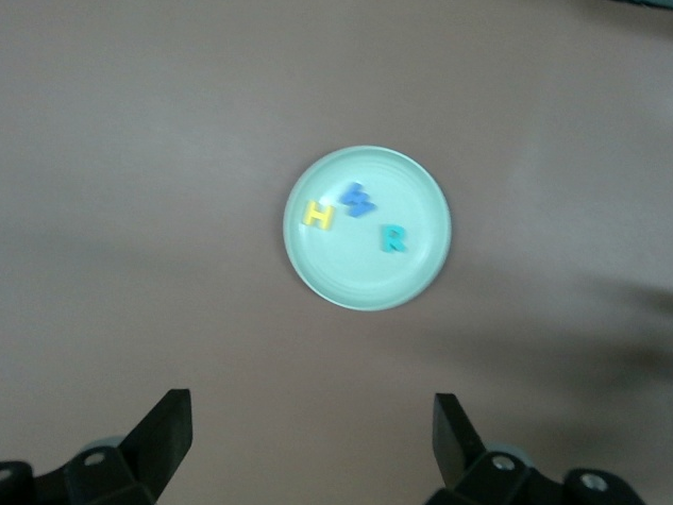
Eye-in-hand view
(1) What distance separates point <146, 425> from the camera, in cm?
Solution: Seen from the camera, point <146, 425> lies at a depth of 12.1 cm.
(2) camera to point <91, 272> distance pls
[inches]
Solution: The range from the camera to point <91, 272> is 21.7 in.
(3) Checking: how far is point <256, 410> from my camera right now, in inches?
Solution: Looking through the camera, point <256, 410> is about 22.0 in away.
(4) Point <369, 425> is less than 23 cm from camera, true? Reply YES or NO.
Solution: NO
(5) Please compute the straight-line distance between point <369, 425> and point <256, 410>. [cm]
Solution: The straight-line distance between point <369, 425> and point <256, 410> is 15.5 cm.
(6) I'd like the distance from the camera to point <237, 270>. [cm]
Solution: The distance between the lens and point <237, 270> is 54.3 cm.
